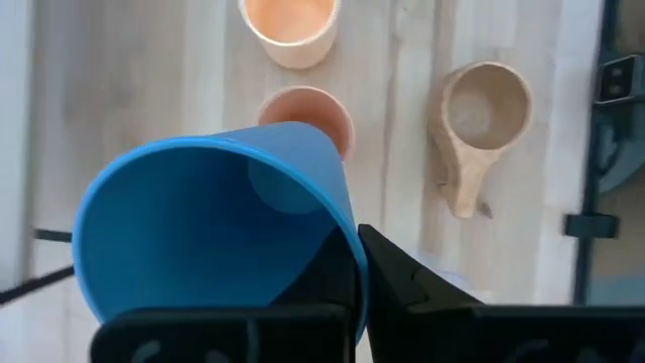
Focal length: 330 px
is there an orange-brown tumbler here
yes

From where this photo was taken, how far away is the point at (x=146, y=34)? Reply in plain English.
Maybe 37 cm.

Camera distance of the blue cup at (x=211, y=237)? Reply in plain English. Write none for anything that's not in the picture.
Close to 14 cm.

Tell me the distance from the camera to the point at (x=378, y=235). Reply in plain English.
It's roughly 10 cm from the lens.

